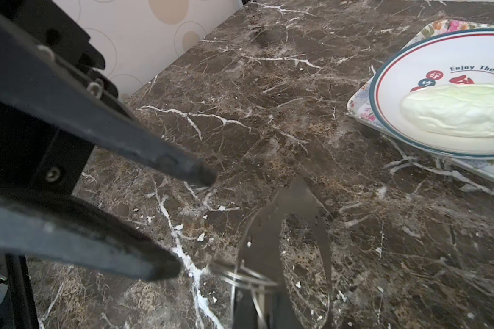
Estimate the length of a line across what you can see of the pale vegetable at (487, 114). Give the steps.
True span ~ 4.6 cm
Opposite edges: (487, 83), (488, 136)
Span in pixels = sqrt((488 - 487)**2 + (136 - 83)**2) = 53 px
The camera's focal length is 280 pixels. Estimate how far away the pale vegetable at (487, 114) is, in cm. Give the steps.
Distance = focal length * true span / span in pixels = 280 * 4.6 / 53 = 24.3 cm
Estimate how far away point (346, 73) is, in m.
0.434
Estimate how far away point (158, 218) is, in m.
0.375
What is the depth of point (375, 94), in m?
0.346
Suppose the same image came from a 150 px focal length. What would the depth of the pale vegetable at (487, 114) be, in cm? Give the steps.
Distance = focal length * true span / span in pixels = 150 * 4.6 / 53 = 13.0 cm
